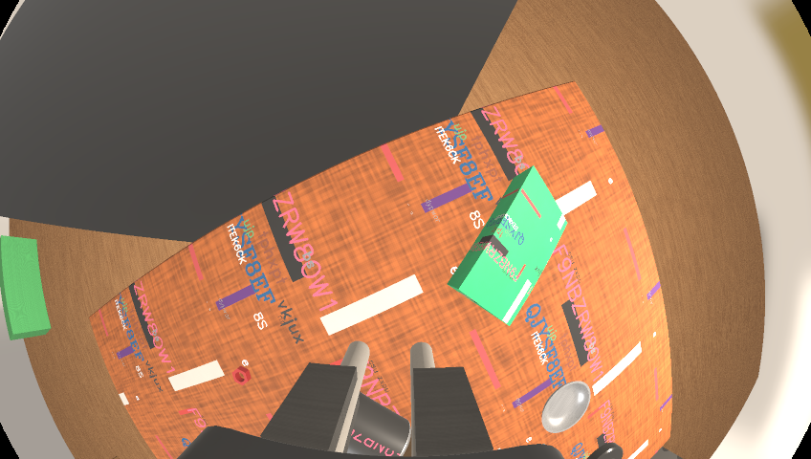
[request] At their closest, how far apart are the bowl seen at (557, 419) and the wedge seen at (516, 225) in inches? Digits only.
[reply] 4
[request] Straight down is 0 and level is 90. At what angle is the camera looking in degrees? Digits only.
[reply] 7
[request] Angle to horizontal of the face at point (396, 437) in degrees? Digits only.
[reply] 52
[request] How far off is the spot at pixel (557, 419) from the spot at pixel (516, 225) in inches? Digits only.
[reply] 11
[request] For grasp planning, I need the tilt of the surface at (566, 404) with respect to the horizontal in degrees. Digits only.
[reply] 1
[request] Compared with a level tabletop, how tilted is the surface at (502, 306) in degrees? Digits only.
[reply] 28
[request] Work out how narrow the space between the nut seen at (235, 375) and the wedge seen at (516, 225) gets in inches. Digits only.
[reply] 10
